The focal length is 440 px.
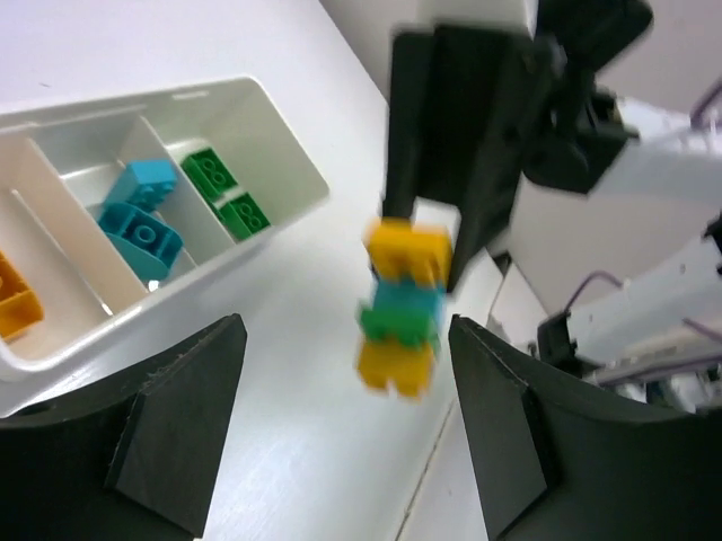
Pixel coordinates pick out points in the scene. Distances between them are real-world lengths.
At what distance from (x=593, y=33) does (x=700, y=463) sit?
0.285 metres

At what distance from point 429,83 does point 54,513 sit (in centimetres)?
21.8

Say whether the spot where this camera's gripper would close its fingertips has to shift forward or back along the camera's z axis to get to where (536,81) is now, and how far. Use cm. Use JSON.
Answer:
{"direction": "forward", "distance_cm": 5.0}

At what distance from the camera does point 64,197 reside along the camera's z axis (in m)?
0.288

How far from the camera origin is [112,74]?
1.376 feet

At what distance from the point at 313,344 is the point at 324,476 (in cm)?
12.8

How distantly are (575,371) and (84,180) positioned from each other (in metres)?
0.583

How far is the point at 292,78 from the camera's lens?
62.8 centimetres

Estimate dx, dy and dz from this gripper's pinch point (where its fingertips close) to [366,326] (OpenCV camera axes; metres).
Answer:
(0.007, 0.005, 0.041)

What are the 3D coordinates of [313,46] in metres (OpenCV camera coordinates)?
(-0.084, -0.359, 0.702)

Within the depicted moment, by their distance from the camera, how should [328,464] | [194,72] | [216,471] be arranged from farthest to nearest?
[194,72] → [328,464] → [216,471]

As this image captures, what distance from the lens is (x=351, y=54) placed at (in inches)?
30.86

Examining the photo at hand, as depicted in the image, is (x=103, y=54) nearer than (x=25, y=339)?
No

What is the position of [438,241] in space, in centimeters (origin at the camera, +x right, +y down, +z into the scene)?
(3.0, -1.2, 18.3)

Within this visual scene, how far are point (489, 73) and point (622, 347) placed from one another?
442mm

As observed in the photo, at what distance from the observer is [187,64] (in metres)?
0.494

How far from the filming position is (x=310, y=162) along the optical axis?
43.5cm

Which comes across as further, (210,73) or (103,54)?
(210,73)

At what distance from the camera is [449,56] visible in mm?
218

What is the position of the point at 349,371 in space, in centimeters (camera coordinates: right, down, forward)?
(-1.8, 11.0, 48.5)

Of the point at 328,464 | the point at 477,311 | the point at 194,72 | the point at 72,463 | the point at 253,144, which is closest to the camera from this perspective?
the point at 72,463

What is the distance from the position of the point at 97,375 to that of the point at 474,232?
0.919ft

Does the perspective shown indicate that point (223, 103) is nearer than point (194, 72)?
Yes

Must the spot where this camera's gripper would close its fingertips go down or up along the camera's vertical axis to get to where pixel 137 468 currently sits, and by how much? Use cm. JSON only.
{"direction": "down", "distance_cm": 1.7}

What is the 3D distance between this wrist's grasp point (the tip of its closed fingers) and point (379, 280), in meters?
0.061

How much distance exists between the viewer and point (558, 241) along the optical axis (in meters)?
0.845

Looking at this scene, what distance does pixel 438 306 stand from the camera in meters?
0.200
